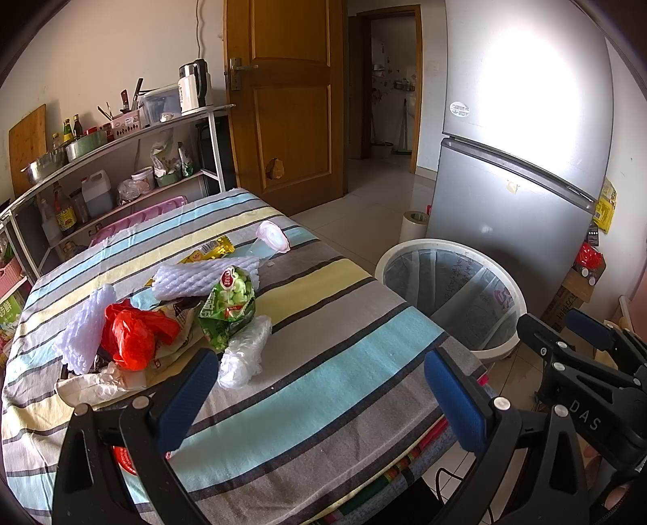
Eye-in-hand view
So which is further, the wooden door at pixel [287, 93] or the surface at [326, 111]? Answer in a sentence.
Of the two, the wooden door at pixel [287, 93] and the surface at [326, 111], the farther is the surface at [326, 111].
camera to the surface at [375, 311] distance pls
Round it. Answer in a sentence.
From the lens, the surface at [375, 311] is about 23 centimeters away.
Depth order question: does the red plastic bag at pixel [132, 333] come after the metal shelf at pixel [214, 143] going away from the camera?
Nope
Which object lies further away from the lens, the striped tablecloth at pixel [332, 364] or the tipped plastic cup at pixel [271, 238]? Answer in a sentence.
Between the striped tablecloth at pixel [332, 364] and the tipped plastic cup at pixel [271, 238], the one lying at greater depth is the tipped plastic cup.
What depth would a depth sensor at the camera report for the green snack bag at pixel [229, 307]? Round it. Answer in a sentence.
Measured from the camera, the green snack bag at pixel [229, 307] is 18 centimeters away.
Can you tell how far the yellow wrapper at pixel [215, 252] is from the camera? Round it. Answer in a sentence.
The yellow wrapper at pixel [215, 252] appears at a camera distance of 29 centimeters.
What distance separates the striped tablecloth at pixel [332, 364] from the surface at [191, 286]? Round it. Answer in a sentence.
Measured point to point, the striped tablecloth at pixel [332, 364] and the surface at [191, 286] are 15 centimeters apart.
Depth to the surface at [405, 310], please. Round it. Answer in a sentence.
The surface at [405, 310] appears at a camera distance of 23 centimeters.
